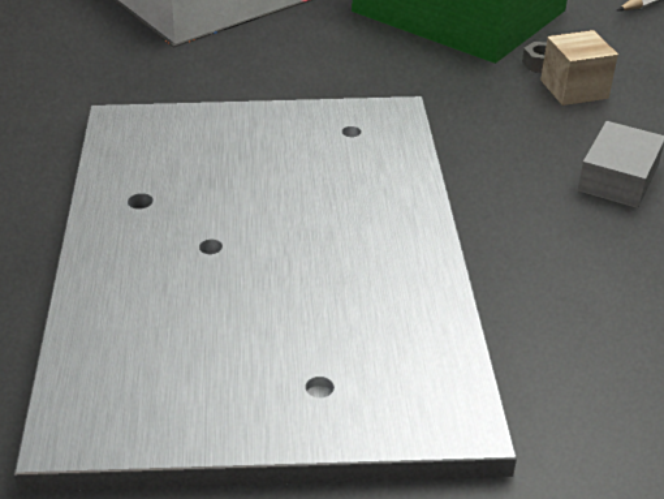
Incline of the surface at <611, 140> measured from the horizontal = 0°
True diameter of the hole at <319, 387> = 1.0 centimetres
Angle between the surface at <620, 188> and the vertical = 0°
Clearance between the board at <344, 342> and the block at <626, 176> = 5.8 centimetres
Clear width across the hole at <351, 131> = 0.9 centimetres
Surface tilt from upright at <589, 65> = 1°
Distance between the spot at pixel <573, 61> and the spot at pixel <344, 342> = 20.1 centimetres
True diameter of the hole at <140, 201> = 1.1 centimetres
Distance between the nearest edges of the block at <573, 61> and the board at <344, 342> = 6.7 centimetres
